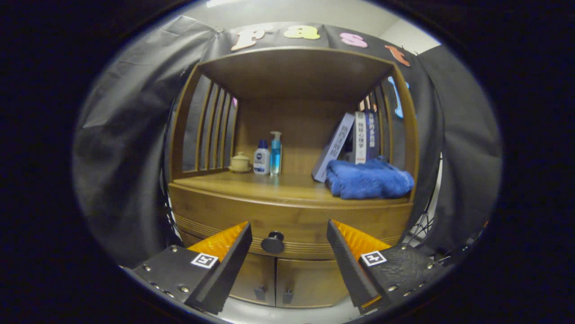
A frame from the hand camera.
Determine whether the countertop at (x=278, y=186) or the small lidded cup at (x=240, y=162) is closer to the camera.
The countertop

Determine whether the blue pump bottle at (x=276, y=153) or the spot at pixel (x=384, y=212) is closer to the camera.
The spot at pixel (x=384, y=212)

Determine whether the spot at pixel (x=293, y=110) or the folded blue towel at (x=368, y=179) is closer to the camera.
The folded blue towel at (x=368, y=179)

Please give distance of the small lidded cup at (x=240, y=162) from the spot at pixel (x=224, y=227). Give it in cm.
Approximately 32.9 centimetres

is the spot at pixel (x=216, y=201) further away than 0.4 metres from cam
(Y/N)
N

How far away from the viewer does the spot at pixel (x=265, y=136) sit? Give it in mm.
Approximately 621 millimetres

